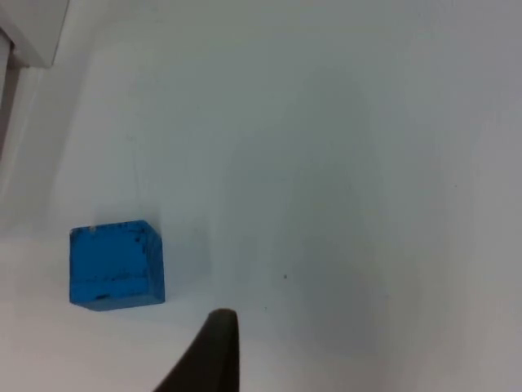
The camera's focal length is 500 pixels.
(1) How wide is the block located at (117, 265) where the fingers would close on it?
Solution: It's about 6.5 cm across.
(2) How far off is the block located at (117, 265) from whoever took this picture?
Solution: Maybe 32.0 cm.
